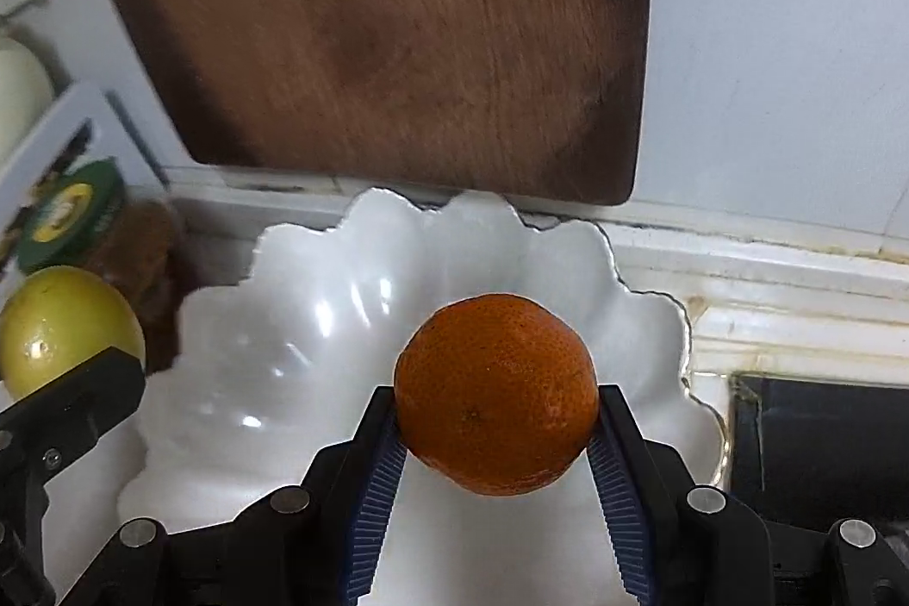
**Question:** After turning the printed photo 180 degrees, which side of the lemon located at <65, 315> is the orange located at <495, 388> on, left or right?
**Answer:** left

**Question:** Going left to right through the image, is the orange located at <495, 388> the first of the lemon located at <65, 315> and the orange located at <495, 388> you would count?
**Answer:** no

